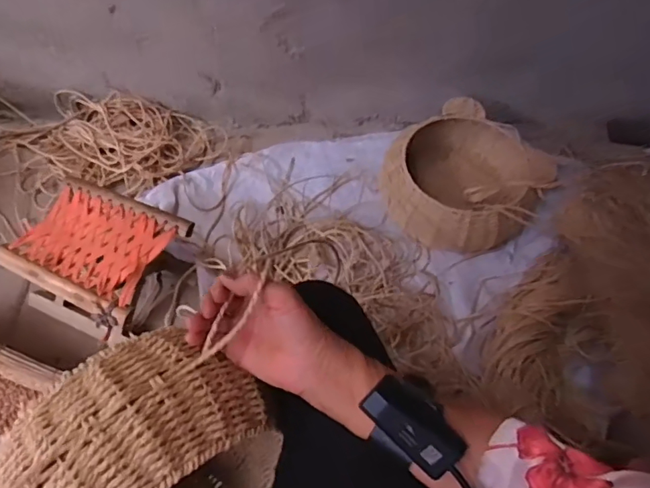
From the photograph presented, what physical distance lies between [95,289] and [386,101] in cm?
86.7

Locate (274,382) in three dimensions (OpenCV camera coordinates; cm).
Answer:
(-4.5, 11.9, 43.4)

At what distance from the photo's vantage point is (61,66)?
45.22 inches

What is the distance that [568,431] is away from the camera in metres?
0.89

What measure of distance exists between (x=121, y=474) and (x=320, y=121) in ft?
3.73

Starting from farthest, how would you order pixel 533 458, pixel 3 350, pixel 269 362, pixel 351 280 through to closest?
pixel 351 280, pixel 3 350, pixel 269 362, pixel 533 458

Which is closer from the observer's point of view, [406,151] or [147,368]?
[147,368]

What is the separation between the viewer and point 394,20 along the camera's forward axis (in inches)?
46.80

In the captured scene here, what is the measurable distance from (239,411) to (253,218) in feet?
2.52

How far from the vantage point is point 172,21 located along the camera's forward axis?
1.06 m

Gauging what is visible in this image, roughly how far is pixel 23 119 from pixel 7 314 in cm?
59.2

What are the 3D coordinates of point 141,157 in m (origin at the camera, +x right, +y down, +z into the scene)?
(-0.447, -0.211, 1.176)

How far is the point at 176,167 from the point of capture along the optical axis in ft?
3.93

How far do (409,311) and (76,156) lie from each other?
85.7 centimetres

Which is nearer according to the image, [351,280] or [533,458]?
[533,458]

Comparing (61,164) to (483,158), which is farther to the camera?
(483,158)

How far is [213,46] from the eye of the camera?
111.8 cm

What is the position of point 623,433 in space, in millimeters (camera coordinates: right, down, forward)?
(498, 322, 941)

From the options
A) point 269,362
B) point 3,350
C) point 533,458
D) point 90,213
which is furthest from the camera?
point 90,213

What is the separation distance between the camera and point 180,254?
1.04 meters

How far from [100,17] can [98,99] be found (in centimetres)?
21.7

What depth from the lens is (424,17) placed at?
117.1 cm

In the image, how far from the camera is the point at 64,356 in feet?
3.04
